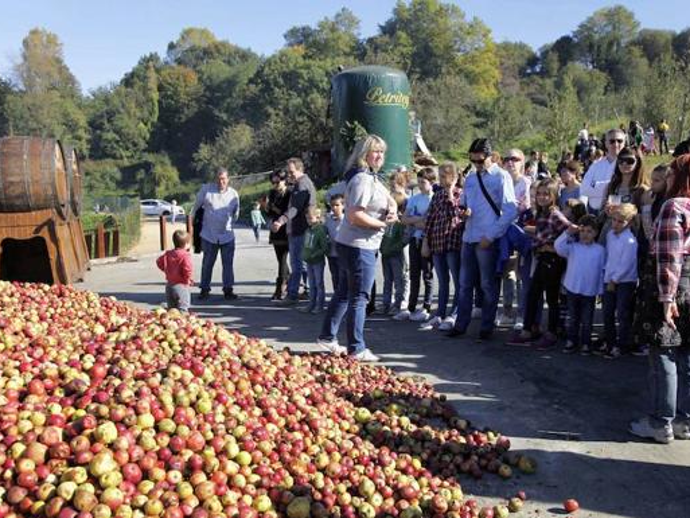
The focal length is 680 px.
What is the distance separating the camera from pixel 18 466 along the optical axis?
314cm

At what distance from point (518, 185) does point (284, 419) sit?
483 centimetres

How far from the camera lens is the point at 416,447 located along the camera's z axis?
415 centimetres

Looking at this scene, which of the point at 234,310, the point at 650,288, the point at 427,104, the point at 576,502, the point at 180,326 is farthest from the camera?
the point at 427,104

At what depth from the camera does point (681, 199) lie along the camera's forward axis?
164 inches

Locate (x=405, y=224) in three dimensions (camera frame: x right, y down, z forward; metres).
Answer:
(0.73, -0.42, 8.16)

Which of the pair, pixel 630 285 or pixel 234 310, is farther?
pixel 234 310

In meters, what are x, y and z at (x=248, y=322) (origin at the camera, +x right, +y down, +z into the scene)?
(-1.17, 0.76, 8.22)

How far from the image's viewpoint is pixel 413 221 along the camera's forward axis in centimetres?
790

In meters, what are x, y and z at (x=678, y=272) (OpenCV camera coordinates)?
(2.05, 0.08, 4.10)

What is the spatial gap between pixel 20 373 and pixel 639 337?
3765 mm

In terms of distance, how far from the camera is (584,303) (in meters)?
6.27

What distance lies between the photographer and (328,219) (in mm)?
8391

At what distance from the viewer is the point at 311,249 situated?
8.38m

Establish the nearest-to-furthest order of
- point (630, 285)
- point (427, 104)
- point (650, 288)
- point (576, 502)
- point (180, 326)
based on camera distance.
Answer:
1. point (576, 502)
2. point (650, 288)
3. point (180, 326)
4. point (630, 285)
5. point (427, 104)

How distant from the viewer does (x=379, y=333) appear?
7508mm

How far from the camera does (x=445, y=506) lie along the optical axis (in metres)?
3.49

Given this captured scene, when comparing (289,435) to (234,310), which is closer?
(289,435)

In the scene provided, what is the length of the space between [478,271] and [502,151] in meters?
38.0

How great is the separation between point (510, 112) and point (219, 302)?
40875mm

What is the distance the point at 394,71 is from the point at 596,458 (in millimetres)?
21489

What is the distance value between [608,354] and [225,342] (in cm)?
358

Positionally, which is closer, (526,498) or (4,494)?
(4,494)
